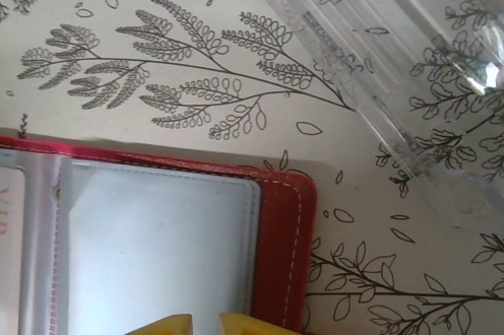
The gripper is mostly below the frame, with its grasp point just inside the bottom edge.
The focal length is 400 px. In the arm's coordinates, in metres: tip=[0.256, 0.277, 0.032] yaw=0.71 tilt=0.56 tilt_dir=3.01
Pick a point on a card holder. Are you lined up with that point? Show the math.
Card holder: pixel (133, 241)
Spot straight below the gripper: (225, 311)
Gap right in the picture ≈ -0.027 m
Gap up in the picture ≈ 0.018 m
Picture right, in the arm's axes = (cos(yaw), sin(yaw)) = (cos(0.71), sin(0.71)) = (0.758, 0.652)
Picture up, in the arm's axes = (-sin(yaw), cos(yaw)) = (-0.652, 0.758)
Move = gap right × picture right + gap up × picture up = -0.027 × (0.758, 0.652) + 0.018 × (-0.652, 0.758) = (-0.032, -0.004) m
Target = tip + move = (0.256, 0.277) + (-0.032, -0.004) = (0.224, 0.273) m
Distance to move = √((-0.032)² + (-0.004)²) = 0.032 m
Lined up (within 0.02 m)? 0.032 ≥ 0.02, so no
